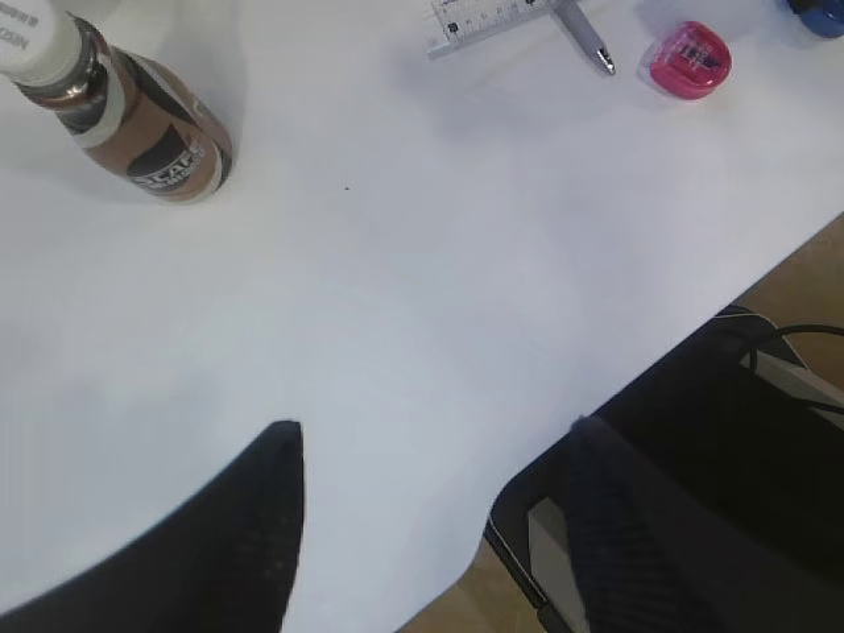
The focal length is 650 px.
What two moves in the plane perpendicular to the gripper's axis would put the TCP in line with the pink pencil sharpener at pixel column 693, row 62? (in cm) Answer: Right 15.1 centimeters, up 6.3 centimeters
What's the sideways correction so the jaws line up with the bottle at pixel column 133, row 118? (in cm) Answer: Left 12.9 centimeters
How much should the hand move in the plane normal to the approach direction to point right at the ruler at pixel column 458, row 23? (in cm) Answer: Right 1.7 centimeters, up 8.5 centimeters
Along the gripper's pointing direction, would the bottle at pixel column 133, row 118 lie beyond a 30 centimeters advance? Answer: No
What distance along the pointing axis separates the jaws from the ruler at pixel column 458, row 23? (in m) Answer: Approximately 0.329 meters
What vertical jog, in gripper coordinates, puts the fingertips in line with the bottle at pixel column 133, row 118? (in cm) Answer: Up 4.3 centimeters
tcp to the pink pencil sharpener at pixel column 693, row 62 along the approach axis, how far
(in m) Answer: Approximately 0.299 meters
